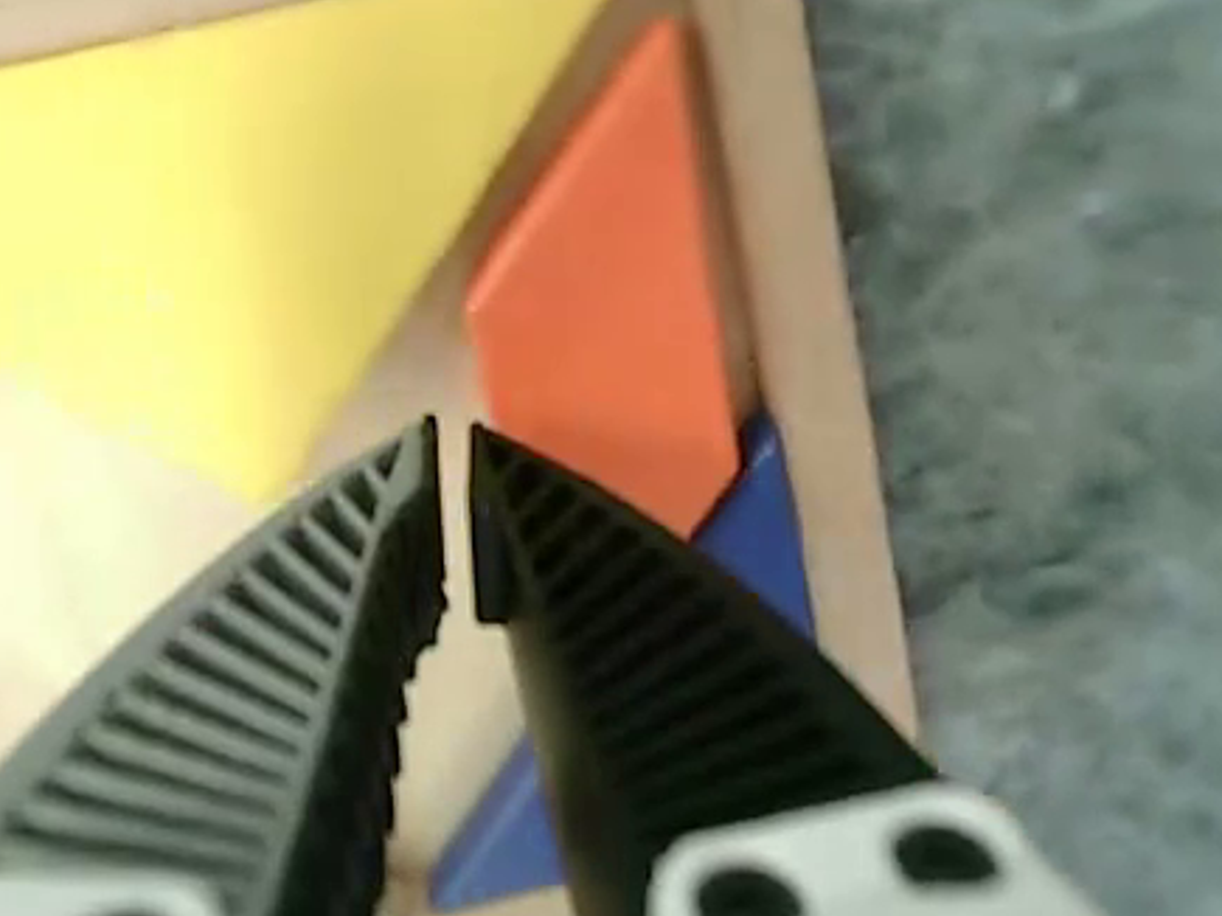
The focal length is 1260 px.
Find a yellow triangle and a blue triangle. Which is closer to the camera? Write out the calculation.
Yellow triangle: at (181, 229), depth ~ 12.2 cm
Blue triangle: at (501, 855), depth ~ 14.4 cm
Comparison: 12.2 < 14.4
Closer to the camera: yellow triangle
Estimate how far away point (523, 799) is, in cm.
14.2
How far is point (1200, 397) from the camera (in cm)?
14.7
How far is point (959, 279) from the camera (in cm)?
14.1
